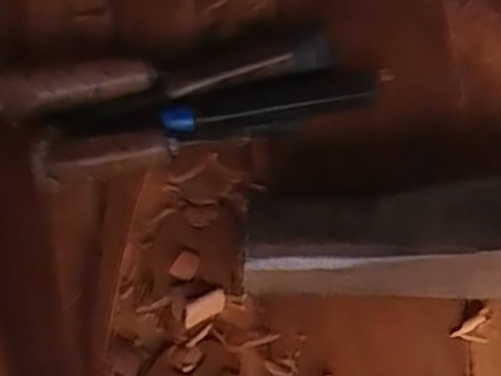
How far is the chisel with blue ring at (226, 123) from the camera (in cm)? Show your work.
Endpoints: (31, 160), (378, 88)
Real span ≈ 24.4 cm
Apparent span = √((378 − 31)² + (160 − 88)²) = 354 px
Focal length ≈ 690 px
Depth = focal length × real span / apparent span = 690 × 24.4 / 354 = 47.6 cm
